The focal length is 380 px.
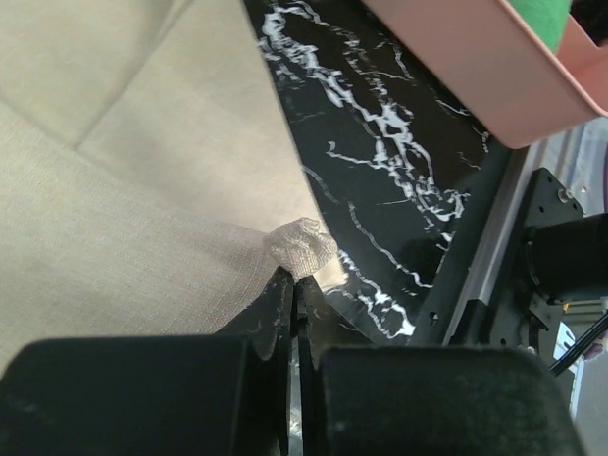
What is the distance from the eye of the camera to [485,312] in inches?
11.62

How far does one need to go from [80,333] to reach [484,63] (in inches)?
13.16

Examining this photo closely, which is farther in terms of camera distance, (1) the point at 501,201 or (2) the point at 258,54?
(1) the point at 501,201

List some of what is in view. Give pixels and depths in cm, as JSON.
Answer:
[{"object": "napkin", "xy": [135, 178], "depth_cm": 19.8}]

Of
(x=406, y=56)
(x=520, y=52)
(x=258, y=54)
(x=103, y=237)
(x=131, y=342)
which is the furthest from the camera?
(x=406, y=56)

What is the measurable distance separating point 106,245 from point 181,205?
0.045m

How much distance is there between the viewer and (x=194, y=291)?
17.3 centimetres

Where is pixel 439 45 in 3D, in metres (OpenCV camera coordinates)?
(0.113, -0.152, 0.317)

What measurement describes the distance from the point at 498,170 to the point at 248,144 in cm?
24.5

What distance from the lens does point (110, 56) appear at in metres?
0.215

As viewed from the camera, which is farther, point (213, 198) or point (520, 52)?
point (520, 52)

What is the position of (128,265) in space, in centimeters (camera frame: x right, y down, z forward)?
(-7.9, 1.7, 17.2)

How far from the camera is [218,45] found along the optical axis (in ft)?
0.818

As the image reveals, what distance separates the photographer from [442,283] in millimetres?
295

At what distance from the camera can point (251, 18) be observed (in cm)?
27.1

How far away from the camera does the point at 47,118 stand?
0.632 ft

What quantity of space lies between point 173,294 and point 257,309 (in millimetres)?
83

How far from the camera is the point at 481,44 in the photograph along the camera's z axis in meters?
0.299
